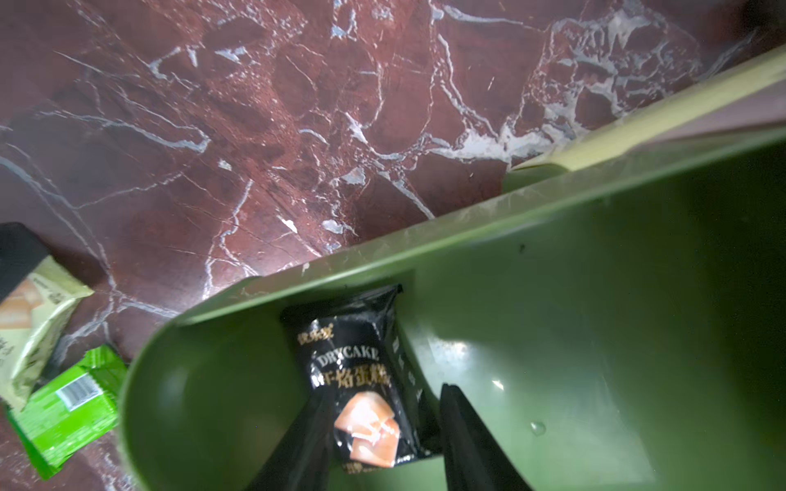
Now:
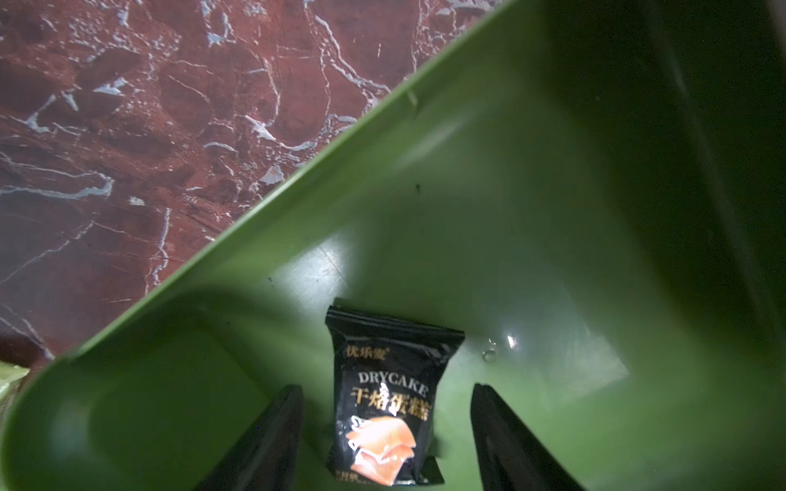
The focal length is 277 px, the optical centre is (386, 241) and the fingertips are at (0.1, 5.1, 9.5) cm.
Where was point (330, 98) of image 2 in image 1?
[430, 118]
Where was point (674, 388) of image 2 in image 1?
out of view
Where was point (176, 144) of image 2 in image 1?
[274, 122]
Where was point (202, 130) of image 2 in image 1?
[302, 115]
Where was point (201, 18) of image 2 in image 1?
[331, 9]
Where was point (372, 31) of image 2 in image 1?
[489, 63]
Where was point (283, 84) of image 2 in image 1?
[390, 92]
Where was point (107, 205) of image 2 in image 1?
[198, 161]
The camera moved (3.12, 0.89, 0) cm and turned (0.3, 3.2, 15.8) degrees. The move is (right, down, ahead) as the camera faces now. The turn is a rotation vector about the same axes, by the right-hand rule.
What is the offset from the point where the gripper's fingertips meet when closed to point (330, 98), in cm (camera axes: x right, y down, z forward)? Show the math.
Same point in image 1: (430, 118)
Lens distortion: small
Without the rotation = (430, 118) rotated by (-0.3, -3.2, -15.8) degrees = (380, 115)
Shift in x = 380 - 330 = 50 px
Pixels from centre = 380 - 386 = -6 px
Depth = (focal length * move right - pixels from centre * move ahead) / shift = (277 * 3.12 - (-6) * 0) / 50 = (864.24 - 0) / 50 = 864.24 / 50 = 17.3 cm
Right of the camera: about -3.5 cm
Down from the camera: about -8.3 cm
Offset = (right, down, depth) - fingertips = (-3.5, -8.3, 17.3) - (0.1, 5.1, 9.5) = (-3.6, -13.4, 7.8) cm
Between the fingers? no
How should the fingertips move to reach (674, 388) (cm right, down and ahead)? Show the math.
Same point in image 1: out of view, so can't triangulate
Depth: about 11.9 cm
Right of the camera: about 12.4 cm
Down from the camera: about 5.9 cm
Offset = (right, down, depth) - fingertips = (12.4, 5.9, 11.9) - (0.1, 5.1, 9.5) = (12.3, 0.8, 2.4) cm
Between the fingers? no
